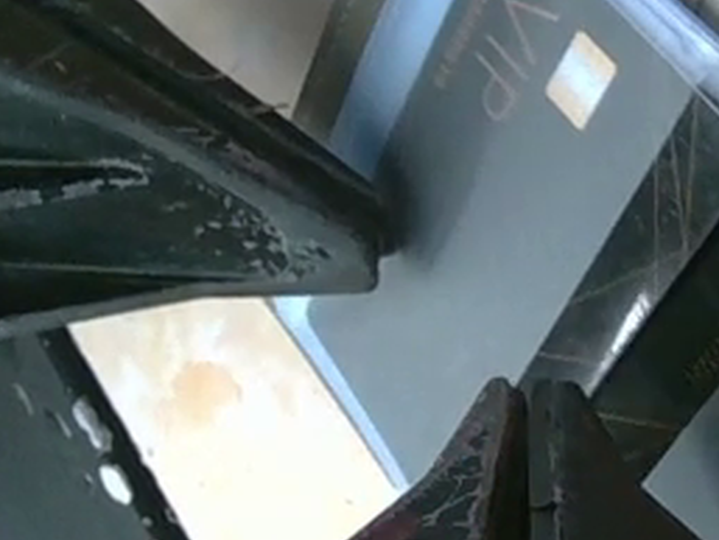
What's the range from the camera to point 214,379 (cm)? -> 25.2 cm
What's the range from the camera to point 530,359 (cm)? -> 17.6 cm
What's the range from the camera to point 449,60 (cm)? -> 18.3 cm
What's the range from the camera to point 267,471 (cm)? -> 24.1 cm
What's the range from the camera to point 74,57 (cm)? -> 17.2 cm
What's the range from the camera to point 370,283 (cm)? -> 18.6 cm
